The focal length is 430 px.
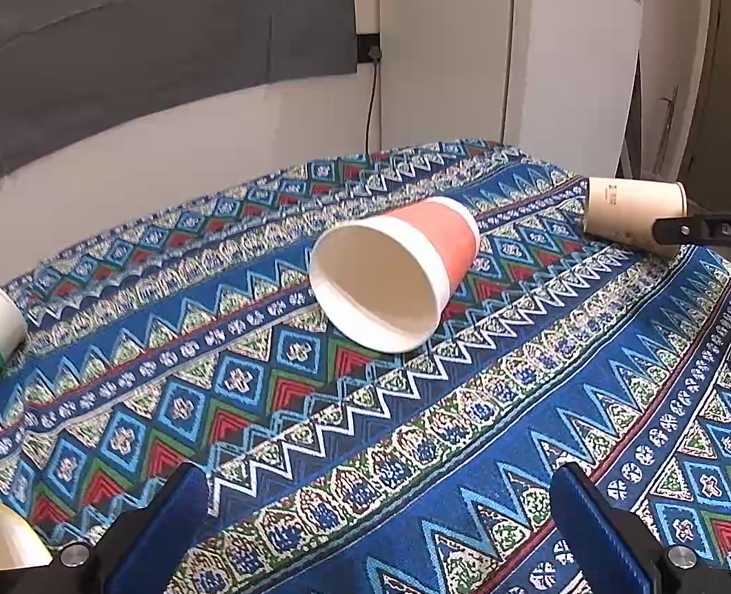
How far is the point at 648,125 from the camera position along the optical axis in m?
1.683

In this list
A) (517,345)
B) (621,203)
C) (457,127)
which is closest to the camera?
(517,345)

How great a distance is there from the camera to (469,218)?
0.853ft

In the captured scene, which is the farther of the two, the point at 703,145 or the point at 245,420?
the point at 703,145

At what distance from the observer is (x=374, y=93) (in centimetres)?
111.7

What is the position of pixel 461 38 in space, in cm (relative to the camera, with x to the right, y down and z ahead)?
(20.2, -57.1, 79.1)

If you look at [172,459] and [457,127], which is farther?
[457,127]

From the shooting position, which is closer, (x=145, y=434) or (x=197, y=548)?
(x=197, y=548)

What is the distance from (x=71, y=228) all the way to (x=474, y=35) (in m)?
1.017

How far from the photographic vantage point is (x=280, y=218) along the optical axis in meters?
0.352

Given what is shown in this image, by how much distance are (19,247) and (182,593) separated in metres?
1.058

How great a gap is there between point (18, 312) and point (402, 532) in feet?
0.932

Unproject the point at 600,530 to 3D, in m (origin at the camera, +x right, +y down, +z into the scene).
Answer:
(0.053, 0.051, 0.074)

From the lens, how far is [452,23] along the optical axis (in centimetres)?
79.2

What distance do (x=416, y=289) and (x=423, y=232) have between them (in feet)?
0.098

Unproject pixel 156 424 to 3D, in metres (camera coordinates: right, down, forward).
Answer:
(-0.108, 0.063, 0.193)

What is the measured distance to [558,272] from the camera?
11.61 inches

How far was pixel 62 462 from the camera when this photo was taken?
0.558 ft

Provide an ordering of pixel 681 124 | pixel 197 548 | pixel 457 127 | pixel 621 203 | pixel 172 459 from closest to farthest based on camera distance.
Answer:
pixel 197 548
pixel 172 459
pixel 621 203
pixel 457 127
pixel 681 124

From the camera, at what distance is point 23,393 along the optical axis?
0.205 metres

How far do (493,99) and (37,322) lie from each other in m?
0.852

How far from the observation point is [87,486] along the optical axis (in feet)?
0.527

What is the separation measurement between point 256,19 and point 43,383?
964 millimetres
